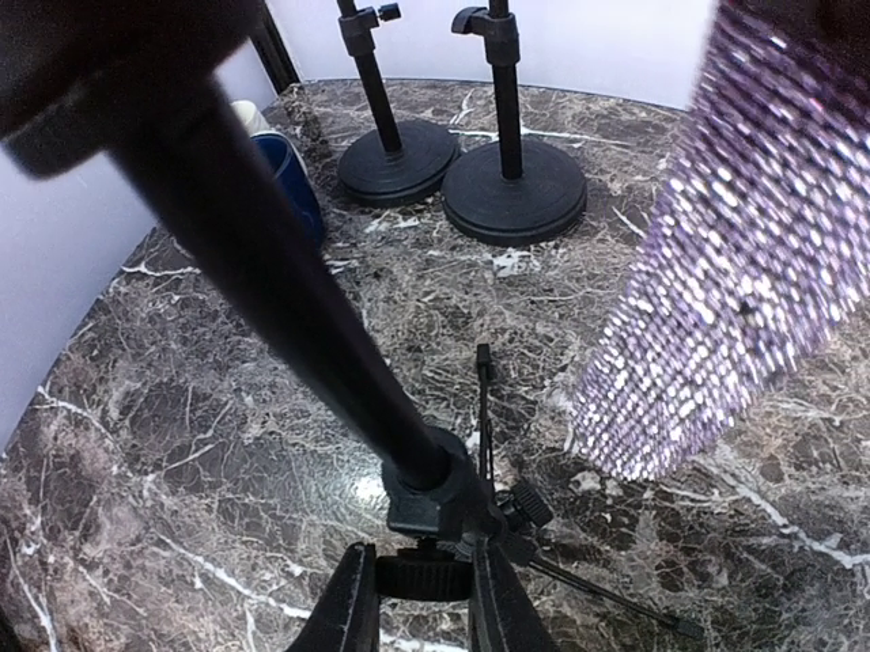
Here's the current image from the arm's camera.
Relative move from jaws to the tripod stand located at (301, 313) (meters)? The fingertips need to go 0.013 meters left, 0.068 meters up and 0.018 meters back.
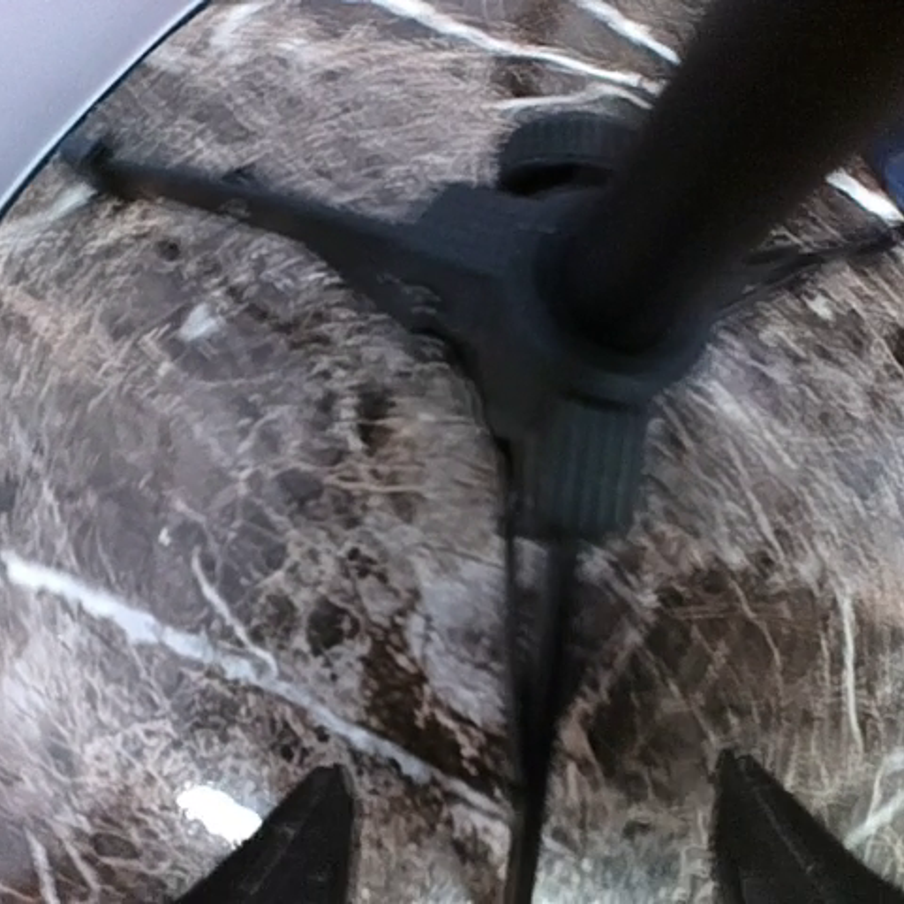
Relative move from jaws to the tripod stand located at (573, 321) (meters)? The fingertips need to go 0.003 meters right, 0.073 meters up and 0.002 meters forward.
